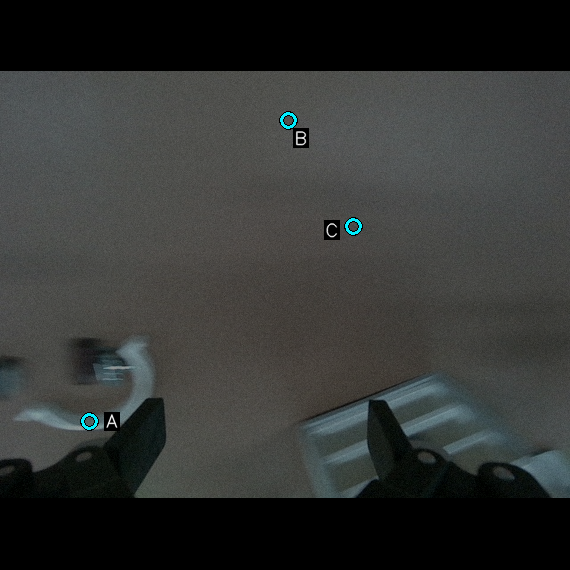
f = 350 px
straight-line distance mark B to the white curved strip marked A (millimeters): 515
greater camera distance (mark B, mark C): mark C
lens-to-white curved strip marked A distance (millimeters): 512
